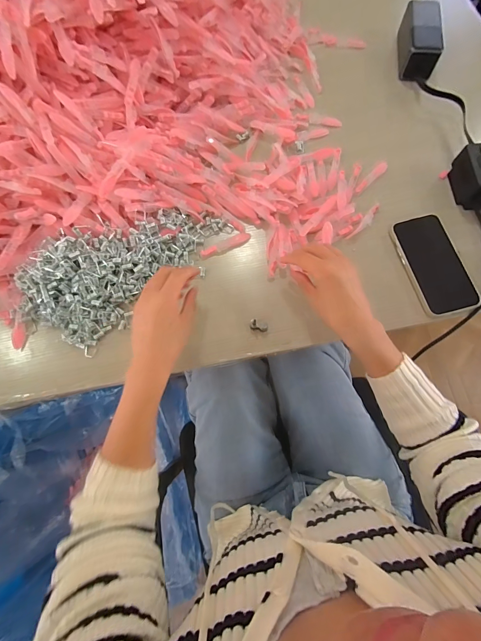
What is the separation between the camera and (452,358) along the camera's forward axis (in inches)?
42.01

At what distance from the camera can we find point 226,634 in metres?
0.206

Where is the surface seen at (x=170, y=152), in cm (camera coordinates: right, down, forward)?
(-10.5, -25.9, 45.0)

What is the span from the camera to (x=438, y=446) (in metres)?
0.317

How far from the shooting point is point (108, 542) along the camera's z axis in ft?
0.923

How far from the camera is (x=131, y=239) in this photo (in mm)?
418

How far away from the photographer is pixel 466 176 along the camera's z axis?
1.309 feet

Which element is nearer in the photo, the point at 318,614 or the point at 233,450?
the point at 318,614

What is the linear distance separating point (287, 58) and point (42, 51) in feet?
1.252

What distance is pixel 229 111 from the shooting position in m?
0.485

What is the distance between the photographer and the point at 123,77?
0.431 m

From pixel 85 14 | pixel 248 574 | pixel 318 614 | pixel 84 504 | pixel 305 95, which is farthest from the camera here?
pixel 305 95

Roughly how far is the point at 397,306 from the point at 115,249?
398 mm

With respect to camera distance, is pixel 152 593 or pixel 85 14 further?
pixel 85 14

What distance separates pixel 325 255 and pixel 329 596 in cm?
30.5

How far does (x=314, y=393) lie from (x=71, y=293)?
0.363 metres

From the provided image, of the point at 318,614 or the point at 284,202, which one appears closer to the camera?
the point at 318,614

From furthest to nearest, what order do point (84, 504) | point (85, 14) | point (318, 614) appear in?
point (85, 14), point (84, 504), point (318, 614)

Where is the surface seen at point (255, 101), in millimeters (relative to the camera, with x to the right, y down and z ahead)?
(26, -375, 492)

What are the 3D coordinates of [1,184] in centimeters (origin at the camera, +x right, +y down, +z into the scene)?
(-31.5, -18.1, 39.9)

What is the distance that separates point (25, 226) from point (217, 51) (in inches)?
15.53

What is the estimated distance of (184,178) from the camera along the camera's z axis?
1.473ft

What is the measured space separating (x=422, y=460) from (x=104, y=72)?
2.080ft
